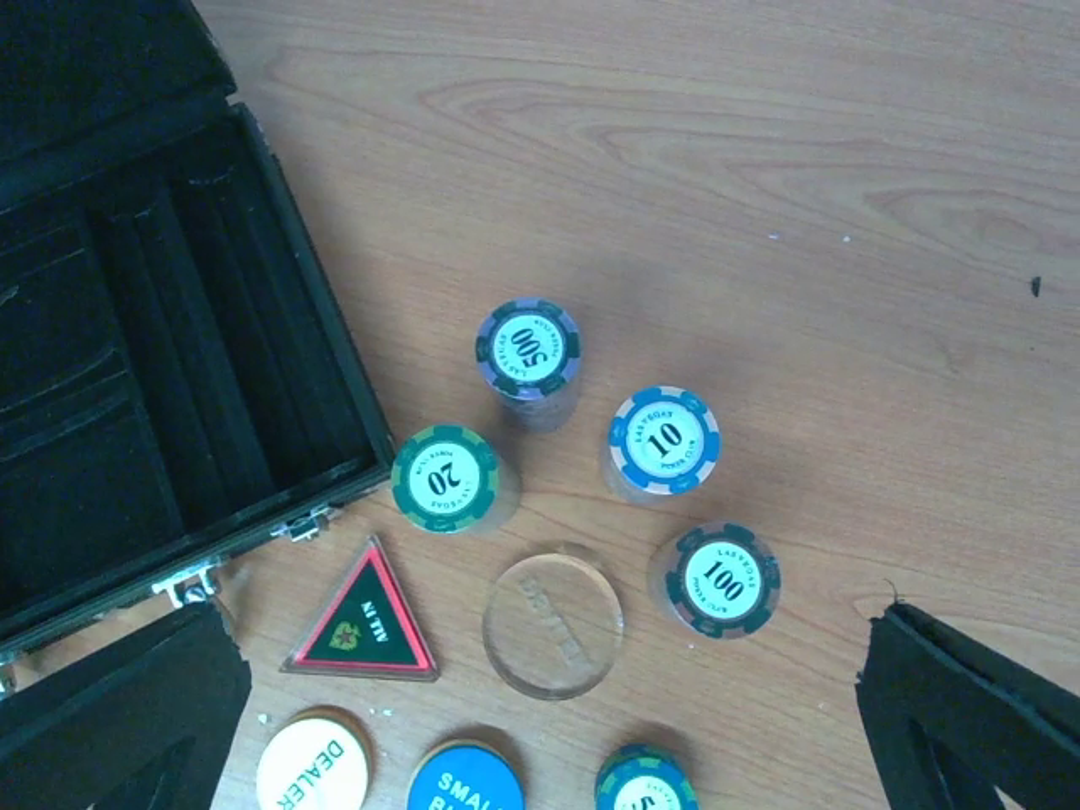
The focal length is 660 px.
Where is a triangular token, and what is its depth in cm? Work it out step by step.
Location: (365, 637)
Endpoints: (330, 604), (435, 677)
Apparent span = sqrt((435 - 330)^2 + (677 - 604)^2) = 128 px
Physical span: about 5.8 cm
Distance = focal length * physical span / apparent span = 660 * 5.8 / 128 = 29.9 cm
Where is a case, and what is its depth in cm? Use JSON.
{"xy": [193, 417], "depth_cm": 31.4}
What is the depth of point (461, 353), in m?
0.324
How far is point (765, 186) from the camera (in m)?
0.334
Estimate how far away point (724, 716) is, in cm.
28.1
